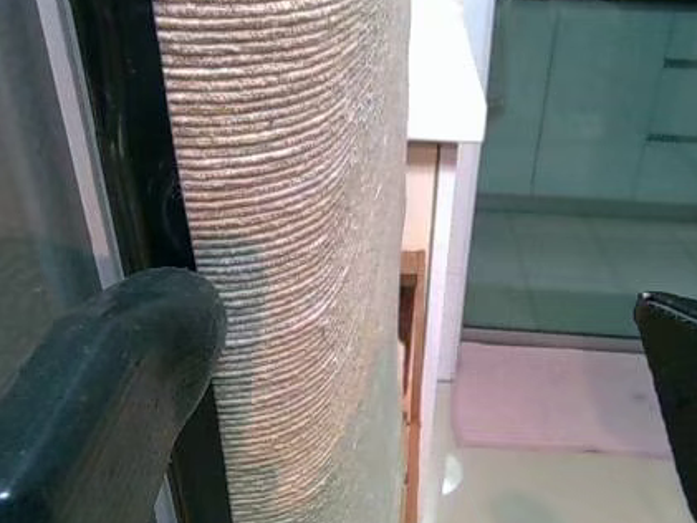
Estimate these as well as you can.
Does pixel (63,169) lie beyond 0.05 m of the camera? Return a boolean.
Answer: True
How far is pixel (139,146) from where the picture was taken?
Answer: About 9.5 cm.
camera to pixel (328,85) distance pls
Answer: 10.5 cm from the camera.
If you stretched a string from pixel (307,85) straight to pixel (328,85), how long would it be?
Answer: About 0.6 cm.
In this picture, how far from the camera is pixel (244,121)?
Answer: Estimated at 9.6 cm.
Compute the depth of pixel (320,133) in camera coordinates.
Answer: Roughly 10.6 cm.
